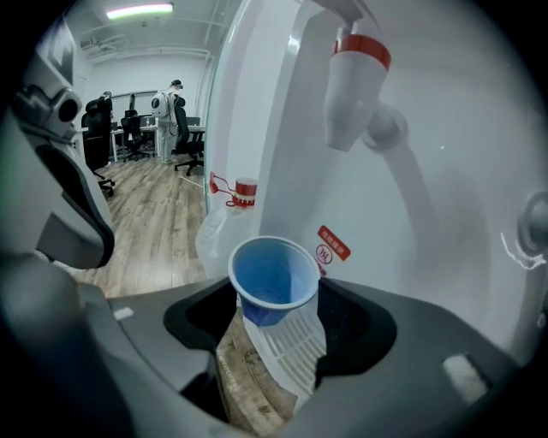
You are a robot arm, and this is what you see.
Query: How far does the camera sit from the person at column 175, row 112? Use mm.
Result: 1210
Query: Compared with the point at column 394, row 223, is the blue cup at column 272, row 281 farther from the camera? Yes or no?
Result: yes
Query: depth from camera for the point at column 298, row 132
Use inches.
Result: 3.7
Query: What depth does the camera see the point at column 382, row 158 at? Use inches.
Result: 2.5
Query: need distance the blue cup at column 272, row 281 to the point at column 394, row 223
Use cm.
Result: 10.6
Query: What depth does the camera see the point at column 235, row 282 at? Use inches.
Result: 2.8
